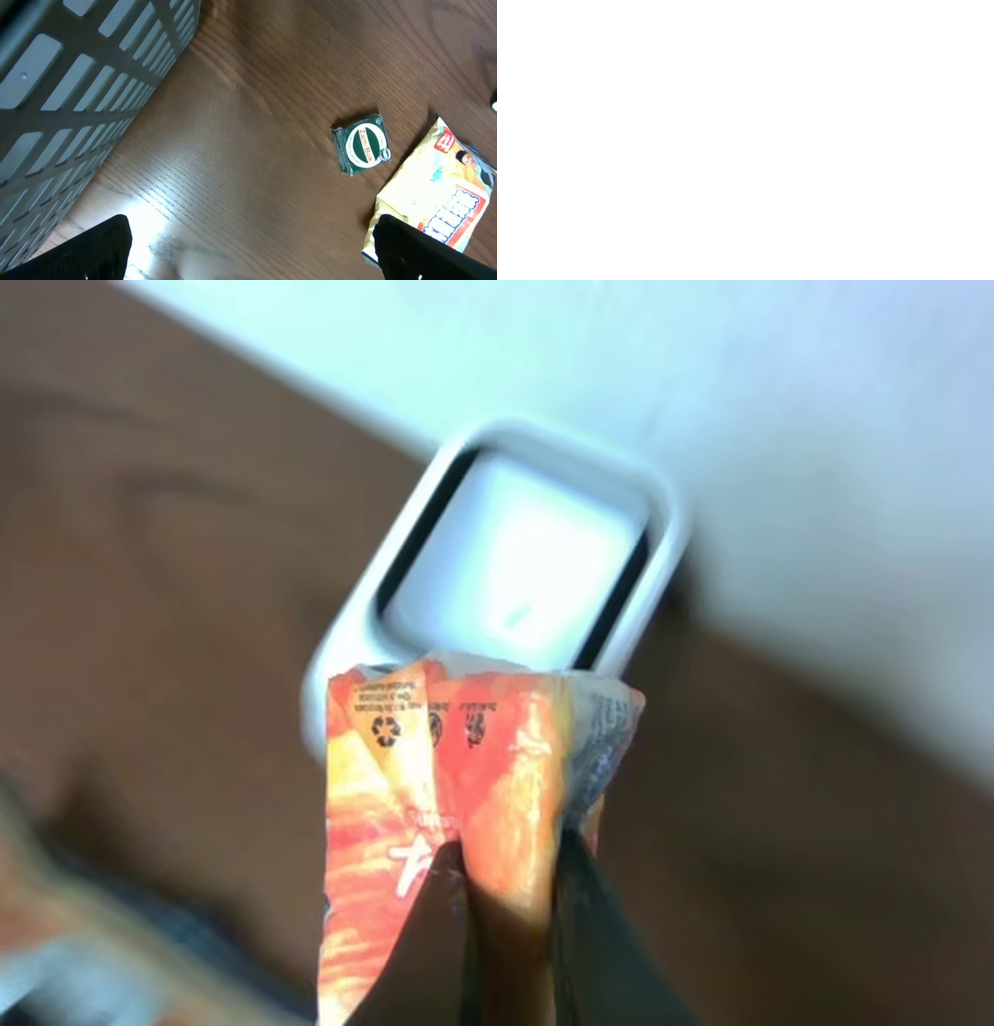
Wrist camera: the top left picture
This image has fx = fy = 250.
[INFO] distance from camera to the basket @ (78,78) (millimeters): 114
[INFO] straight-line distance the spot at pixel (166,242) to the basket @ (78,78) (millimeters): 254
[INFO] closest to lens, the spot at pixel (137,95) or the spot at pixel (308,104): spot at pixel (137,95)
